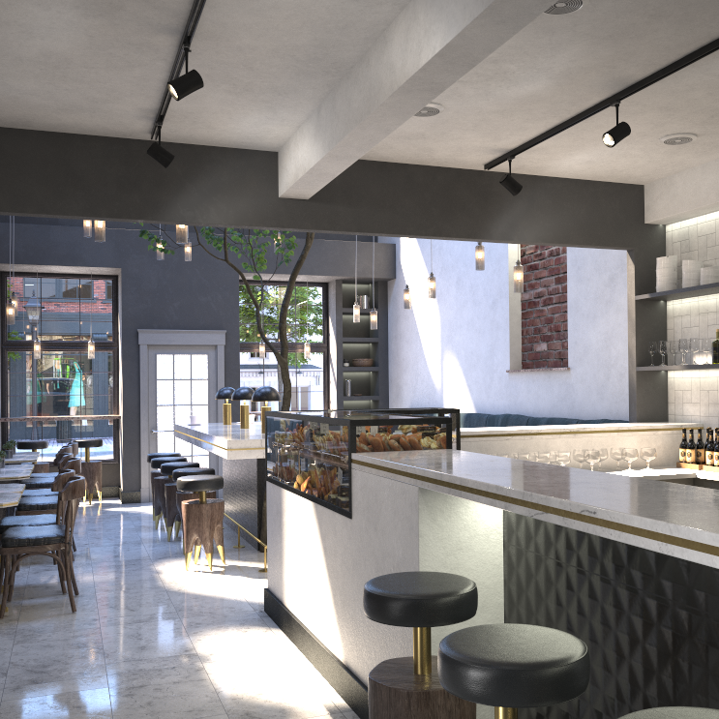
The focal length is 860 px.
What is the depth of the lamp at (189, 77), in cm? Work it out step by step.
Edge pixels: (184, 46), (201, 88)
True size: about 19.8 cm
Apparent size = sqrt((201 - 184)^2 + (88 - 46)^2) = 45 px
Depth = focal length * true size / apparent size = 860 * 19.8 / 45 = 378.4 cm
